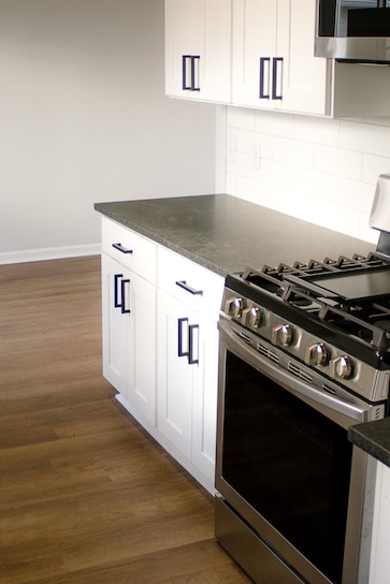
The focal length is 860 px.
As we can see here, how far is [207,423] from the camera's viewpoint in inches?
116

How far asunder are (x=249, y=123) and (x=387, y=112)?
1.00 meters

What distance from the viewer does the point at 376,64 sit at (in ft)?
8.24

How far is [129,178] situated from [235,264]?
395cm

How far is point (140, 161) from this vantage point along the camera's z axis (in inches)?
257

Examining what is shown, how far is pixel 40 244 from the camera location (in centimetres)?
634

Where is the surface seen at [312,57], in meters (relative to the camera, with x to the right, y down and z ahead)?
(0.37, -0.74, 2.69)

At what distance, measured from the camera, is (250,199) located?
12.1ft

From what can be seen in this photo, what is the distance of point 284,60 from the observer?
2.84 meters

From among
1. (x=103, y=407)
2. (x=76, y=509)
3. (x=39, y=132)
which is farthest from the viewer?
(x=39, y=132)

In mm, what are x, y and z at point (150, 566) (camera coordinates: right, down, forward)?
(-136, 839, 2706)

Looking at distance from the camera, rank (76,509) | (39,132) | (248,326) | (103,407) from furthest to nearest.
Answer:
(39,132) → (103,407) → (76,509) → (248,326)

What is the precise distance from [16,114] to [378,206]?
382 cm

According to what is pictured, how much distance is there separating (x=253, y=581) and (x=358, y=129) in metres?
1.50

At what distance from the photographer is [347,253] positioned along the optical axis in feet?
9.35

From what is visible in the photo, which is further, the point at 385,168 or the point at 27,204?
the point at 27,204

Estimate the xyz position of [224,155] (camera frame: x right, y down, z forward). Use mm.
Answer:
(130, -613, 3847)

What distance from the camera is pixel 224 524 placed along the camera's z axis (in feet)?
9.06

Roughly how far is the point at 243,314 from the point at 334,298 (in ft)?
0.99

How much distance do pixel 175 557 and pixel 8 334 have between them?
233cm

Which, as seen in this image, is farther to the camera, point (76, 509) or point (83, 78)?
point (83, 78)

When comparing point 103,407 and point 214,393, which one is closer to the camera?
point 214,393

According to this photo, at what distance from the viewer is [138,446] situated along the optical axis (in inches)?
137
